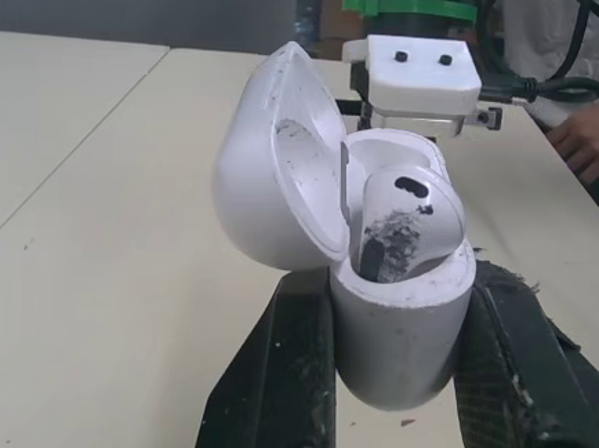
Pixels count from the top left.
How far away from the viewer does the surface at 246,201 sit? I'd say 0.070 m.
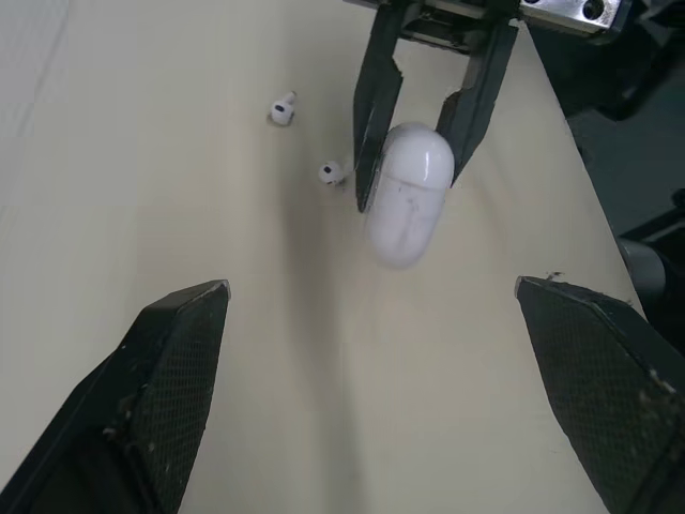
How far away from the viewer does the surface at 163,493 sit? I'd say 0.063 m.
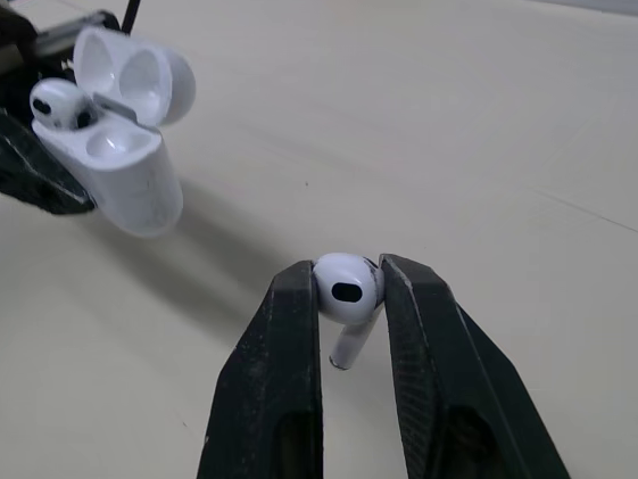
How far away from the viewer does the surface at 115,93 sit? I'd say 0.130 m.
